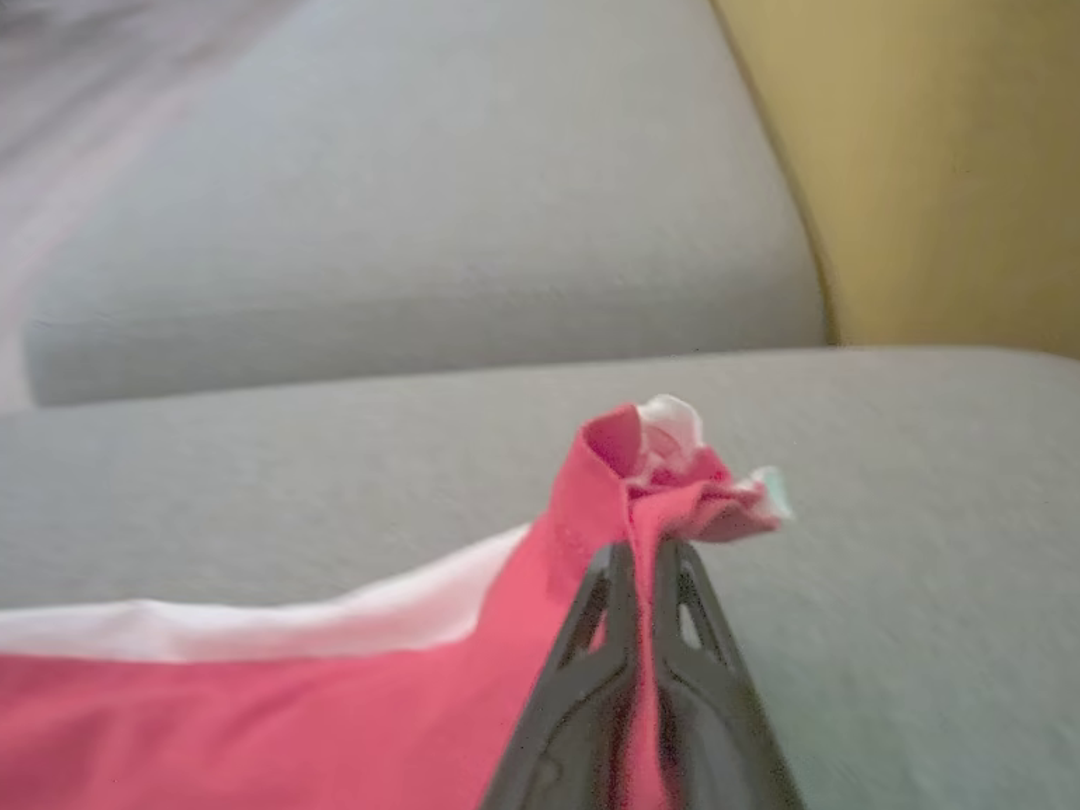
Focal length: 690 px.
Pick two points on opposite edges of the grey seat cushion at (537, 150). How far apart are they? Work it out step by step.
Physical size ≈ 50.3 cm
Edge pixels: (120, 183), (763, 133)
Size in pixels = √((763 − 120)² + (183 − 133)²) = 645 px
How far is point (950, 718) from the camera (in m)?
0.20
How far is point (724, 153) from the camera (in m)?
0.52
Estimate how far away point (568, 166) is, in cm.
48.8
